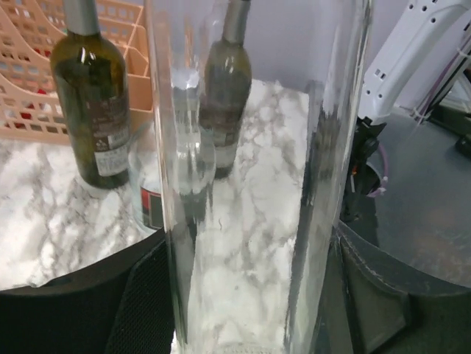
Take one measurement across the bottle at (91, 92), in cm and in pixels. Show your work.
Actual size ≈ 7.4 cm
Edge pixels: (60, 101), (127, 84)
Size in pixels = √((127 − 60)² + (101 − 84)²) = 69 px
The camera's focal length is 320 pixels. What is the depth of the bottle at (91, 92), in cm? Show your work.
Distance from the camera = focal length × actual size ÷ size in pixels = 320 × 7.4 ÷ 69 = 34.3 cm
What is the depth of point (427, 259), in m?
0.531
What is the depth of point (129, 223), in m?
0.436
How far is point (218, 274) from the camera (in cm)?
9.1
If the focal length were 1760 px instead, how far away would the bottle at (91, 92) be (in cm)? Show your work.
Distance from the camera = focal length × actual size ÷ size in pixels = 1760 × 7.4 ÷ 69 = 188.8 cm
